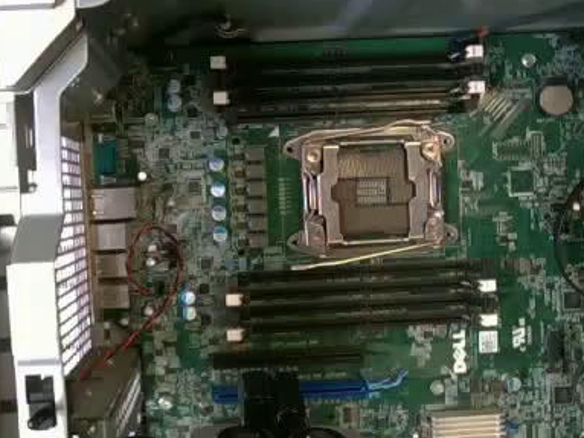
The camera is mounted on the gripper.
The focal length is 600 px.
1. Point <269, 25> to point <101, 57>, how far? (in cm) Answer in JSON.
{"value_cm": 11}
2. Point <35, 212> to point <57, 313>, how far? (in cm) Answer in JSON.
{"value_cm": 4}
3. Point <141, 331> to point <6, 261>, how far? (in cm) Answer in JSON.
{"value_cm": 10}
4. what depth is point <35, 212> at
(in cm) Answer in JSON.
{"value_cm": 21}
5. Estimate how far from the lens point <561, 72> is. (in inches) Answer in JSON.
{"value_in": 15}
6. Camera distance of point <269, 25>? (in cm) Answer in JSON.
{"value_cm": 32}
